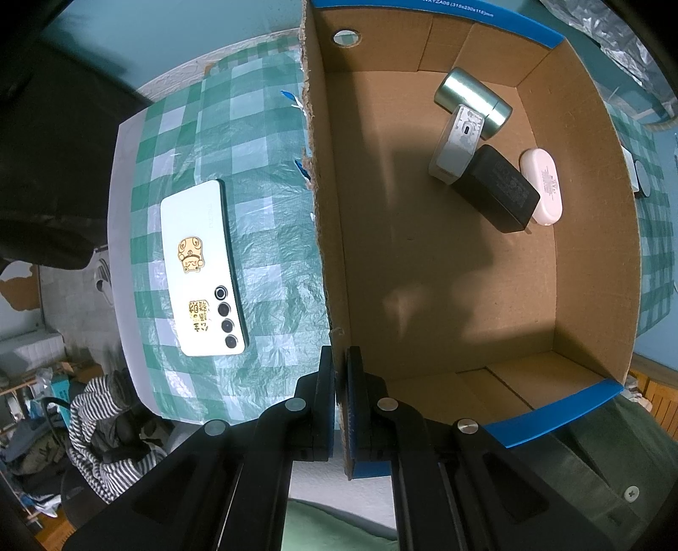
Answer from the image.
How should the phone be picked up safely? Grip it gently by its long side edges, keeping pressure off the camera lenses.
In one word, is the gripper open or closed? Closed
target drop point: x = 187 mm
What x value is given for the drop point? The drop point's x value is 187 mm.
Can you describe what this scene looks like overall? An open cardboard box with a few small items in it sits on a table with a green and white checked cover. A white phone lies on the cover to the left of the box, and the dark jaws of a gripper reach in from the bottom. A pile of clothes, some of it striped, is in the background at the lower left.
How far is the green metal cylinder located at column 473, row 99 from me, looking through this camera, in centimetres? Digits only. 15
